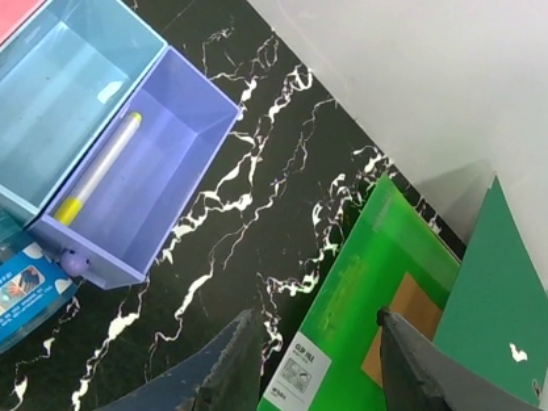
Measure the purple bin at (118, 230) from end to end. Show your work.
Real size ≈ 17.2 cm
Endpoints: (79, 263), (214, 85)
Size in the image = √((214 - 79)² + (263 - 85)²) = 223 px
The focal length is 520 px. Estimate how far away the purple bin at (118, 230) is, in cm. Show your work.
Depth = focal length · real size / size in the image = 520 · 17.2 / 223 = 40.1 cm
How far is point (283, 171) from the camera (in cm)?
53.2
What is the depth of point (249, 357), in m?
0.124
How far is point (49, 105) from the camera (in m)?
0.391
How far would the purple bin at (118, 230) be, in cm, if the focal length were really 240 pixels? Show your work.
Depth = focal length · real size / size in the image = 240 · 17.2 / 223 = 18.5 cm
